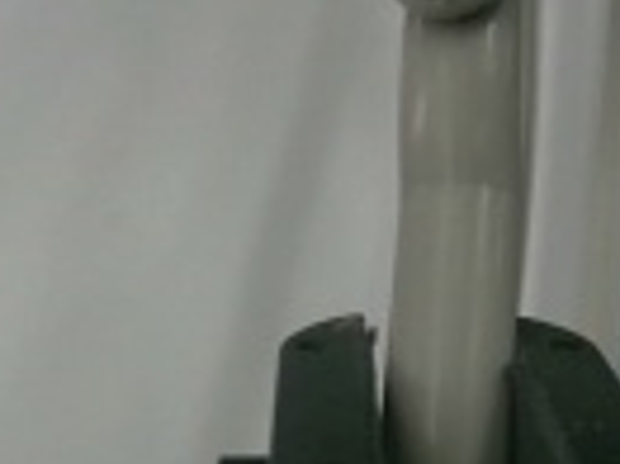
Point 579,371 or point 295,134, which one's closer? Point 579,371 is closer to the camera.
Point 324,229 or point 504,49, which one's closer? Point 504,49 is closer to the camera.
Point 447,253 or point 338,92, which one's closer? Point 447,253 is closer to the camera.
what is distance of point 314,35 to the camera The depth is 10.6 inches.
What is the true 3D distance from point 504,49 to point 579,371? ~1.3 inches
